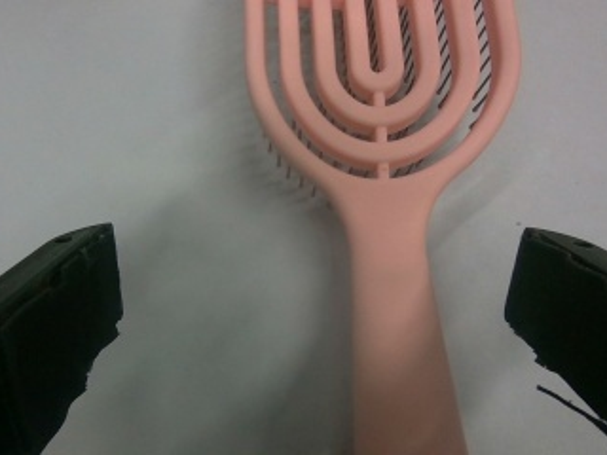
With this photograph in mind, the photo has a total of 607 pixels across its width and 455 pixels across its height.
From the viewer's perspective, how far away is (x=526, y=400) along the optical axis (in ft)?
0.396

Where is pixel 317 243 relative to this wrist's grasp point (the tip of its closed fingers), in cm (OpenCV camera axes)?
(0.3, -0.2, 2.0)

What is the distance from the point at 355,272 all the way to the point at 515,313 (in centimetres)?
3.7

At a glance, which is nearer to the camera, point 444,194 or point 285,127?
point 285,127

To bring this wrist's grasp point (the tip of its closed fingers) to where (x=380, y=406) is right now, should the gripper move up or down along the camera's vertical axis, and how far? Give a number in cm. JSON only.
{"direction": "down", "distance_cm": 3.4}

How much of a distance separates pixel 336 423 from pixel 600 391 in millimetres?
68

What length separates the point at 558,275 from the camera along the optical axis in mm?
80

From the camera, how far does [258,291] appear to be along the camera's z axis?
0.425ft

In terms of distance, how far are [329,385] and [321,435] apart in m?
0.014

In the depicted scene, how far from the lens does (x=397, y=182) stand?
4.41 inches

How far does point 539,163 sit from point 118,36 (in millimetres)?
160

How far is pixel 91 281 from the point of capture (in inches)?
3.02

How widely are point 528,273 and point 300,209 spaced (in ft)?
0.229

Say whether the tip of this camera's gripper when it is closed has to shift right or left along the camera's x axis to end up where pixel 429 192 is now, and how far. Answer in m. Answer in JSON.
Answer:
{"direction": "right", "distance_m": 0.032}

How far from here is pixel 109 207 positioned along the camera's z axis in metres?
0.137

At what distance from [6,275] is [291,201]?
0.285 feet

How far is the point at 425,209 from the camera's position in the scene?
111 millimetres

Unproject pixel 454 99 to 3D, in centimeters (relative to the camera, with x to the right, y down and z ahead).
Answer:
(4.0, -3.4, 11.2)

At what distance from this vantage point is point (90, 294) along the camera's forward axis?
2.99 inches

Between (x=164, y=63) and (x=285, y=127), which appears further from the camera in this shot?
(x=164, y=63)

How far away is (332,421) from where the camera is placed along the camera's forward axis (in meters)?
0.119

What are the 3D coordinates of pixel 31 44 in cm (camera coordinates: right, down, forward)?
(-10.9, -7.3, 15.6)

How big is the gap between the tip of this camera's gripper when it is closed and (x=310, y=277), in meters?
0.018

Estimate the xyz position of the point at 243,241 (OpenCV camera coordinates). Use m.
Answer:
(-0.020, 0.005, 0.134)

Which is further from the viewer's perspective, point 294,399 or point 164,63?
point 164,63
